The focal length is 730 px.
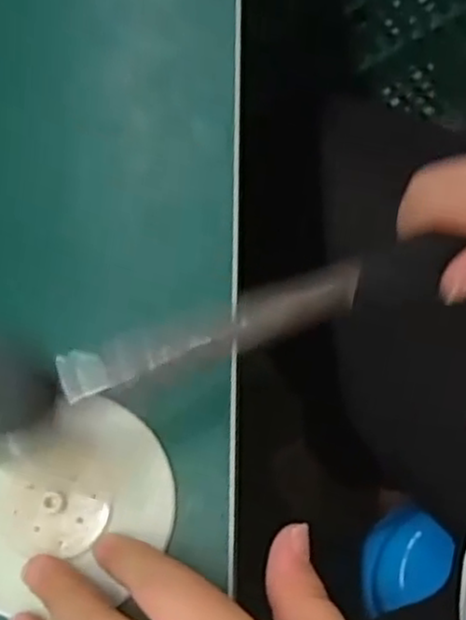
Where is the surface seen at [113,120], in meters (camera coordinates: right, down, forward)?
(-0.052, -0.079, 0.341)

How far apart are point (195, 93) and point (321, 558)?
20.22 inches

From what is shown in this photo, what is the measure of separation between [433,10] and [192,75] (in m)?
0.452

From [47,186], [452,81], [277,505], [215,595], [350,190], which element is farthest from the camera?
[452,81]

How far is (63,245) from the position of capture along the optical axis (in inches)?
12.53

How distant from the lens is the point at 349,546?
710 millimetres

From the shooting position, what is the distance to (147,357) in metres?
0.251

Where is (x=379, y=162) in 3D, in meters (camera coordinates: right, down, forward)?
(0.106, -0.102, 0.559)

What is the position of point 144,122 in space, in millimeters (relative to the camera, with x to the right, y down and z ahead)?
(-38, -77, 338)

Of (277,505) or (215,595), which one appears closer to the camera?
(215,595)

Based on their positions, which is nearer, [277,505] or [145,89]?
[145,89]

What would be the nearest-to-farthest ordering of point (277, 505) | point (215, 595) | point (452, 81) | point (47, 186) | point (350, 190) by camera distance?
1. point (215, 595)
2. point (47, 186)
3. point (350, 190)
4. point (277, 505)
5. point (452, 81)

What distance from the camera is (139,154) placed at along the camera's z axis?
1.091 feet

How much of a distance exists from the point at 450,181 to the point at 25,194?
17.3 cm

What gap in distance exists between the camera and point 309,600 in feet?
0.766

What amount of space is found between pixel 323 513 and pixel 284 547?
498 mm

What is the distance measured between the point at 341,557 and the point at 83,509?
0.505 meters

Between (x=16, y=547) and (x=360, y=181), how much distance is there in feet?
1.262

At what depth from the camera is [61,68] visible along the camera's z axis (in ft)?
1.144

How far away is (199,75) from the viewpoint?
33.9 cm

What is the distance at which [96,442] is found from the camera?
275mm

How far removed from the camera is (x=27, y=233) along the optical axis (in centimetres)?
32.1

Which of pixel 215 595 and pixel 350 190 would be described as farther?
pixel 350 190
